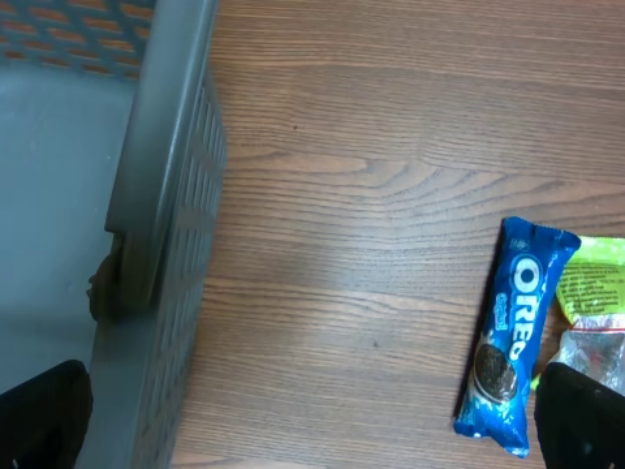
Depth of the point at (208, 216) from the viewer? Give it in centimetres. 32.8
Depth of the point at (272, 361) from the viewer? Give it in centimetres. 38.5
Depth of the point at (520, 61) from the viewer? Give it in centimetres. 40.3
